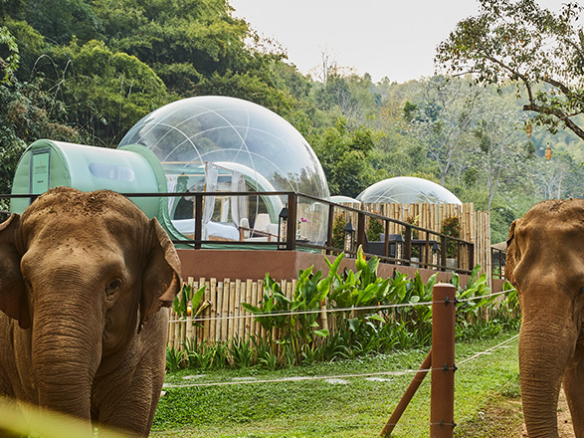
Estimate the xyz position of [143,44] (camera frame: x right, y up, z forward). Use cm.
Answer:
(-667, 786, 3465)

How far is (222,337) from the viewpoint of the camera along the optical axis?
10.2m

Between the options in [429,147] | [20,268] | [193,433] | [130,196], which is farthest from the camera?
[429,147]

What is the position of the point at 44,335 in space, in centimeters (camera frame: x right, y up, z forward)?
(-107, -50, 333)

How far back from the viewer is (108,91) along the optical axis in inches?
1180

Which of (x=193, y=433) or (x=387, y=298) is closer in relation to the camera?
(x=193, y=433)

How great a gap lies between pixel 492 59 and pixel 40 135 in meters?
15.9

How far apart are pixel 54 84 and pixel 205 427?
24.7 metres

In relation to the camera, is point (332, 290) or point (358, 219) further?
point (358, 219)

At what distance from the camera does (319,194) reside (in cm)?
1566

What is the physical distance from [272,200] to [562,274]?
30.6 ft

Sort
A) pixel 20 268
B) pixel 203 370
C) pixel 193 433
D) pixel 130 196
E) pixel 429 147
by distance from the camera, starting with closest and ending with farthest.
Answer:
pixel 20 268 < pixel 193 433 < pixel 203 370 < pixel 130 196 < pixel 429 147

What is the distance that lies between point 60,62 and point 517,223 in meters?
27.9

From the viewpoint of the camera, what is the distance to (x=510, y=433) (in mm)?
6735

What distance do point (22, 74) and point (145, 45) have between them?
7.30 metres

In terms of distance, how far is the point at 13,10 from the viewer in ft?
100.0

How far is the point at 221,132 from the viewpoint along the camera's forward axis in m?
14.3

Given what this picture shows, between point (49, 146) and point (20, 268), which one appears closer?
point (20, 268)

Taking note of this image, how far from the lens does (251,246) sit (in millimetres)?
12415

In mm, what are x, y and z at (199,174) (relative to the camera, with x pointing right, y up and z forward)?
(-1633, 782, 13584)

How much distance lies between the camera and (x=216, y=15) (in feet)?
129

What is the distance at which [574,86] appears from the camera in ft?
60.7

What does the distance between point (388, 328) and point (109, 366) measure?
26.2ft
